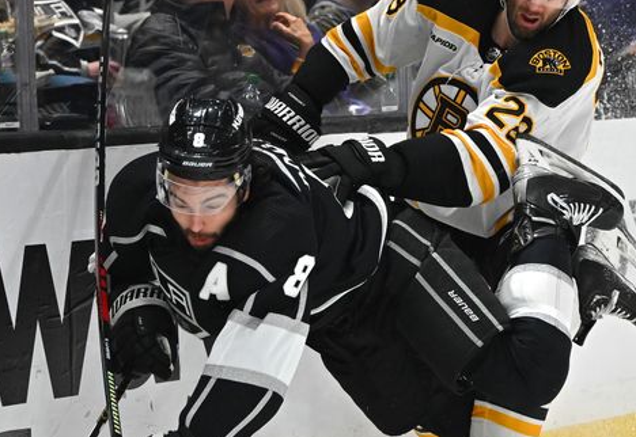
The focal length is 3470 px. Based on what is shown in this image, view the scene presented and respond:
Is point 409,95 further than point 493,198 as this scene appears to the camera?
Yes

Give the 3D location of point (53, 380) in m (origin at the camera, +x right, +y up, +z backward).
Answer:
(-0.54, -0.33, -7.12)

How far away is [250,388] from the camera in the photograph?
6.11m

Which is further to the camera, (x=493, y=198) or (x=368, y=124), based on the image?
(x=368, y=124)

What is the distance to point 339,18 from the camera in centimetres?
858

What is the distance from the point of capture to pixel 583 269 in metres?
7.52

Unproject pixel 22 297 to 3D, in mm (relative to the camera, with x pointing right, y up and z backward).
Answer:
(-594, -160, -6986)

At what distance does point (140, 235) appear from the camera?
641 cm

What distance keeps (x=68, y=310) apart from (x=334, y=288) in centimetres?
77

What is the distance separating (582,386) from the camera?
9.52m

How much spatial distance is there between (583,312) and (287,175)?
57.4 inches

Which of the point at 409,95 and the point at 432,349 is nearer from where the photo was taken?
the point at 432,349

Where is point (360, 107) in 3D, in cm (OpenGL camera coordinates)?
(11, 27, -861)

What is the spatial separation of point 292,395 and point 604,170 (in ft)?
5.50

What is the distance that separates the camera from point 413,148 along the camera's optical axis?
690cm

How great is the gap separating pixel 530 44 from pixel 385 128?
149cm

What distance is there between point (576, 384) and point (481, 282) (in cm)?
247

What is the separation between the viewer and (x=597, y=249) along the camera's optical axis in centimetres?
768

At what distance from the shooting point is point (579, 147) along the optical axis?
24.6ft

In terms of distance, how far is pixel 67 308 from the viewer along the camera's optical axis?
7.17 meters

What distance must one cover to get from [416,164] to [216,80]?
4.45 feet
